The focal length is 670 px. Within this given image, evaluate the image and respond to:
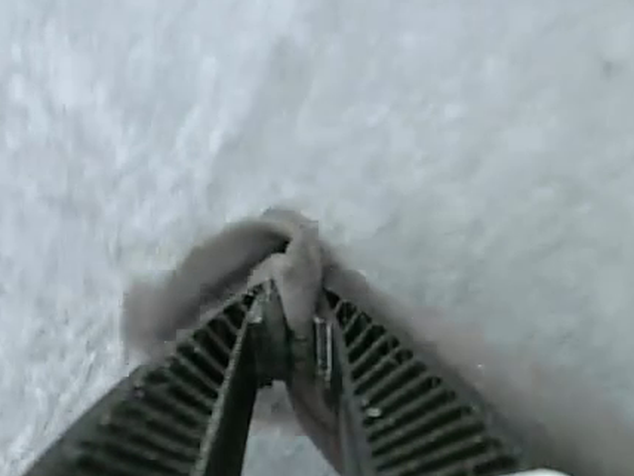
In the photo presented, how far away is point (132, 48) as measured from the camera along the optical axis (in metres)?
0.315

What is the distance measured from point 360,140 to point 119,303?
132 mm

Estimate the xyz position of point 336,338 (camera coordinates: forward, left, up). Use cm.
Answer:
(11.3, -0.3, -1.7)

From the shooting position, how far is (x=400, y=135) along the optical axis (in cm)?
32.4

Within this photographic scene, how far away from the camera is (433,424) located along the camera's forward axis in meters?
0.091

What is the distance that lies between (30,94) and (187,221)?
0.303 feet

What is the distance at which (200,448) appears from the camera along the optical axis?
0.090m

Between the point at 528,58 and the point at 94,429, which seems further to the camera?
the point at 528,58

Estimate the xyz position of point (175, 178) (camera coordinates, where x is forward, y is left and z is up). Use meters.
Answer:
(0.306, 0.064, 0.027)

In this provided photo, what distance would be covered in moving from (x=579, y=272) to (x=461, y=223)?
0.195 feet

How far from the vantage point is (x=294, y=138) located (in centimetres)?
31.8

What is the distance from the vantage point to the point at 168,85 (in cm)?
31.5

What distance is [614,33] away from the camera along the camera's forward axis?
348mm

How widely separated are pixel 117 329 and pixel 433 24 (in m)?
0.211

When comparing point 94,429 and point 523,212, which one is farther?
point 523,212

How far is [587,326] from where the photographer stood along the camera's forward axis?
312mm

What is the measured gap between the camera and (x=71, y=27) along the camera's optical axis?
0.313 m

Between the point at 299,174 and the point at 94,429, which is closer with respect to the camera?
the point at 94,429

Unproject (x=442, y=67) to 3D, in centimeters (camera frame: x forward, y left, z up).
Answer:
(33.3, -6.3, 8.6)

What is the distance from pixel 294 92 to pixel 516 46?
0.118 meters

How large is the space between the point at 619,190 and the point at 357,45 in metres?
0.147
